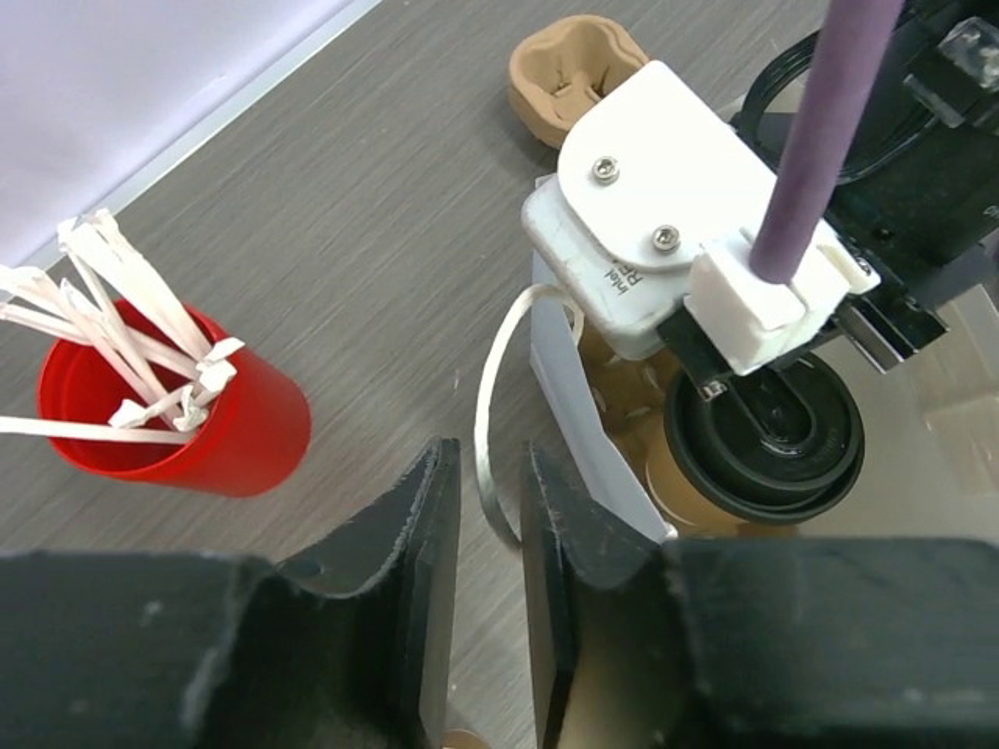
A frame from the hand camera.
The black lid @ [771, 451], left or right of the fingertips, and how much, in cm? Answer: Roughly 11.9 centimetres right.
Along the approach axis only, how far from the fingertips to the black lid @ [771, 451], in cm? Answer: 5.9 centimetres from the fingertips.
